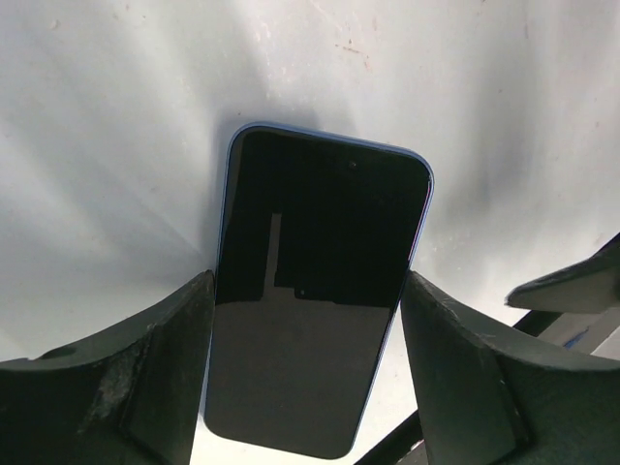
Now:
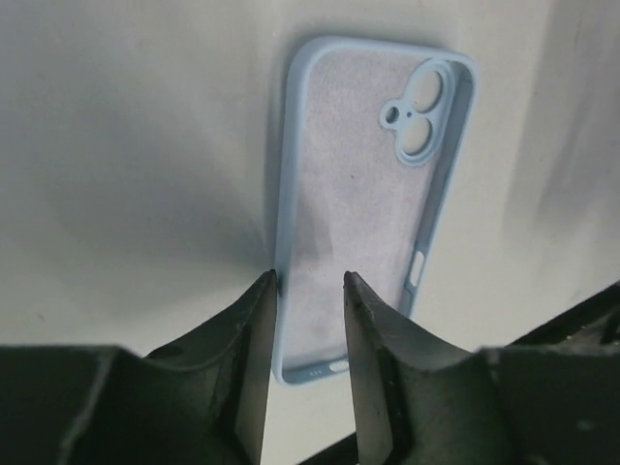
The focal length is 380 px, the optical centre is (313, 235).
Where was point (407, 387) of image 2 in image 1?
on the gripper
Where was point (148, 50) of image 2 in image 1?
[162, 191]
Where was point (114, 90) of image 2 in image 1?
[145, 228]
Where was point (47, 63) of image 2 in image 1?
[94, 228]
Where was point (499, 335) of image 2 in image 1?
hidden
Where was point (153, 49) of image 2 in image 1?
[165, 189]
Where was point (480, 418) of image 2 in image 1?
on the gripper
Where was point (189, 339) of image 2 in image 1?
on the gripper
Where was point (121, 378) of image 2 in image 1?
on the gripper
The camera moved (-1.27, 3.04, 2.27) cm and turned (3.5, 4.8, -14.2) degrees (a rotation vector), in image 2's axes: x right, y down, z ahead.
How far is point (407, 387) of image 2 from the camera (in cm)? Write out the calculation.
Same point in image 1: it moves with the camera, so can't triangulate
Estimated depth ≈ 4.9 cm
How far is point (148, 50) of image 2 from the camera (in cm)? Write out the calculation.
Same point in image 1: (162, 191)
Lens distortion: small
Corrected for the turn = (162, 191) rotated by (-3.5, -4.8, 14.2) degrees = (139, 172)
Parallax in y = 172 - 50 = 122 px
Pixels from centre = 172 - 235 = -63 px
Depth = (focal length * move down - pixels from centre * move ahead) / parallax = (380 * 3.04 - (-63) * 2.27) / 122 = (1155.2 - (-143.01)) / 122 = 1298.21 / 122 = 10.6 cm
